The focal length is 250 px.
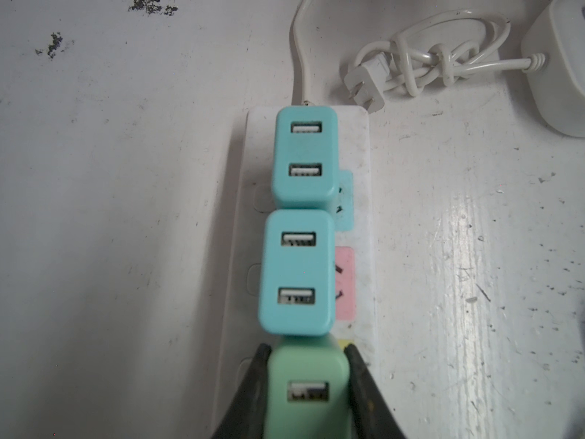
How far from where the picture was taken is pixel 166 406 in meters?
0.147

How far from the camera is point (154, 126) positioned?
19.9cm

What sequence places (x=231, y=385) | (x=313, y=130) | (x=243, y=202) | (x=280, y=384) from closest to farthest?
(x=280, y=384), (x=313, y=130), (x=231, y=385), (x=243, y=202)

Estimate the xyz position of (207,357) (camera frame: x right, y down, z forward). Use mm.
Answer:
(-50, 77, 152)

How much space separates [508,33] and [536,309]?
187 mm

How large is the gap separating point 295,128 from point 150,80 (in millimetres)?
181

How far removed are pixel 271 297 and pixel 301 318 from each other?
12mm

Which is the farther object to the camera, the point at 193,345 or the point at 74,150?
the point at 74,150

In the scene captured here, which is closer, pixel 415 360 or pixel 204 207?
pixel 415 360

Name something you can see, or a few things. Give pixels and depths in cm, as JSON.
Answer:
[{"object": "mint-green plastic USB charger plug", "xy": [307, 395], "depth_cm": 7.5}, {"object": "long white plastic power strip", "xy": [361, 159], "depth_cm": 14.3}]

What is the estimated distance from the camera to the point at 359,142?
145 millimetres

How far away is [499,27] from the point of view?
0.186 m

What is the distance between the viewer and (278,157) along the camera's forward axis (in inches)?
3.74

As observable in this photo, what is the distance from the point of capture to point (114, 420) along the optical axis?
0.487ft

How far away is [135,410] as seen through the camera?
0.149 meters

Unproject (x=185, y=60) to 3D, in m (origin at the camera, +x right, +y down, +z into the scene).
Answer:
(-0.091, -0.127, 0.214)

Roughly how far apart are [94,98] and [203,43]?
99mm

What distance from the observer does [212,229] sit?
0.172 metres
